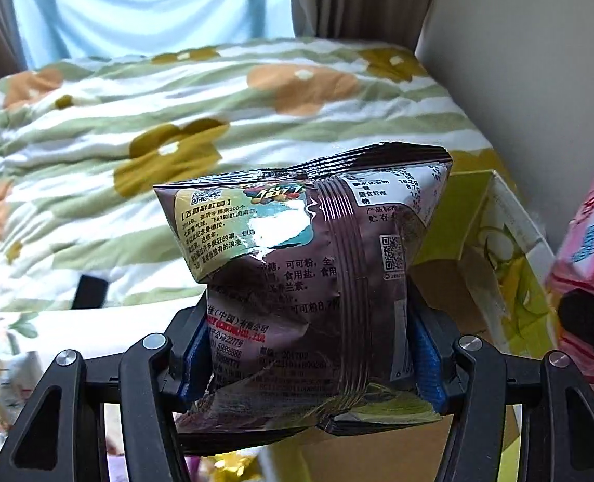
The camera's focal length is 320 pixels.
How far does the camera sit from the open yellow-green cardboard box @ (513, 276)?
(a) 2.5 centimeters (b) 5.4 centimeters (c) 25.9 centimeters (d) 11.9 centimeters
(c) 25.9 centimeters
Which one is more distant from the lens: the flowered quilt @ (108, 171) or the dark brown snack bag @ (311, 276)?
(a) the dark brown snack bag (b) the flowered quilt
(b) the flowered quilt
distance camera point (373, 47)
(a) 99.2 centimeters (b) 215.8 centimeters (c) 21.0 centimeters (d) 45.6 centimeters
(a) 99.2 centimeters
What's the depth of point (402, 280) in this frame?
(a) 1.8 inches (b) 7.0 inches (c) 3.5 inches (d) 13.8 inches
(c) 3.5 inches
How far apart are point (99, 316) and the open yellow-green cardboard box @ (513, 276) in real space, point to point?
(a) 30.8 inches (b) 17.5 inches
(b) 17.5 inches
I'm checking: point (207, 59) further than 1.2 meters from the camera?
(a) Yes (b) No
(b) No
